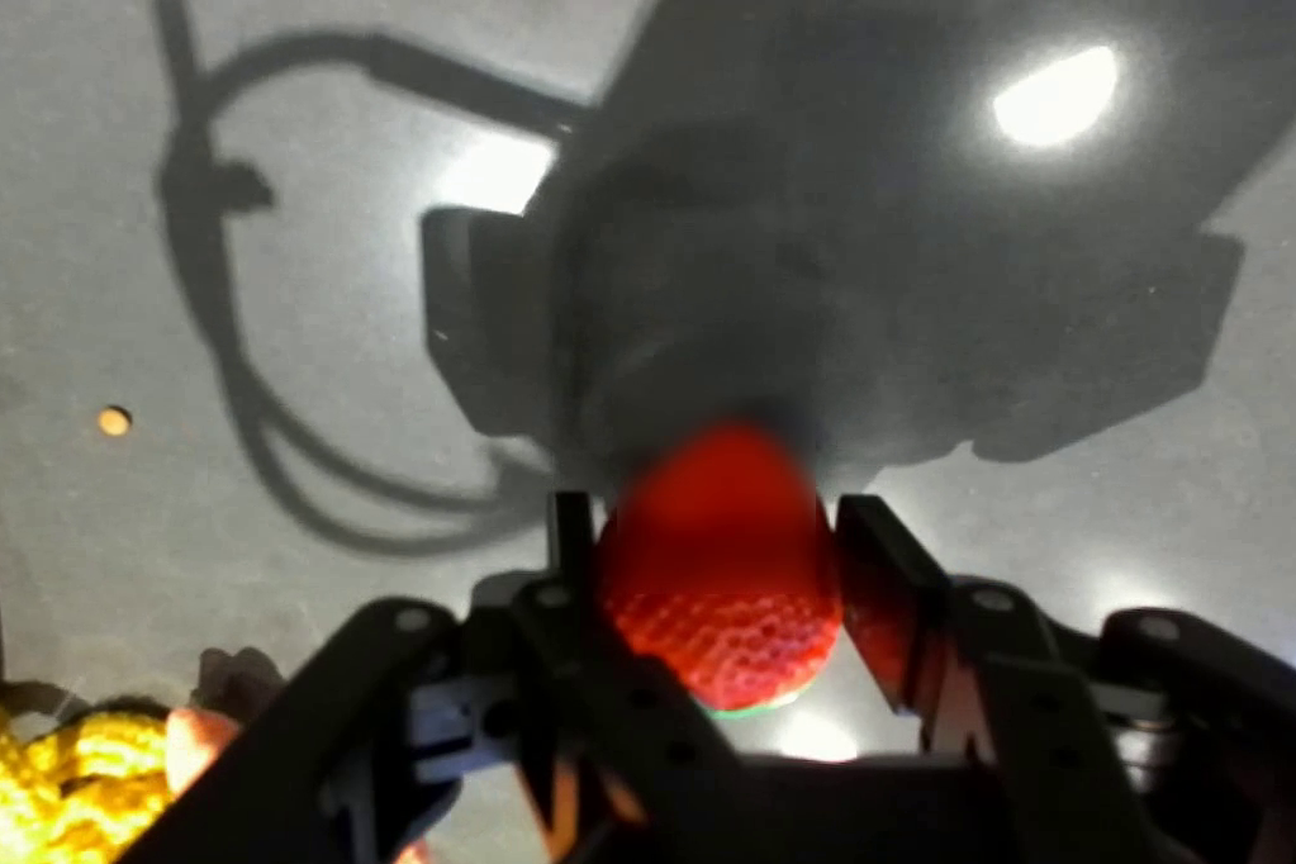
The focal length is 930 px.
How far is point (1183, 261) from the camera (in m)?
0.170
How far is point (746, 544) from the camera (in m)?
0.148
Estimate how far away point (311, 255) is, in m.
0.178
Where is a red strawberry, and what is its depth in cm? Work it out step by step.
Location: (718, 587)
Edges: (646, 477), (815, 674)
Size in the image = sqrt((815 - 646)**2 + (674 - 477)**2) = 260 px
Real size ~ 4.3 cm
Depth = focal length * real size / size in the image = 930 * 4.3 / 260 = 15.4 cm
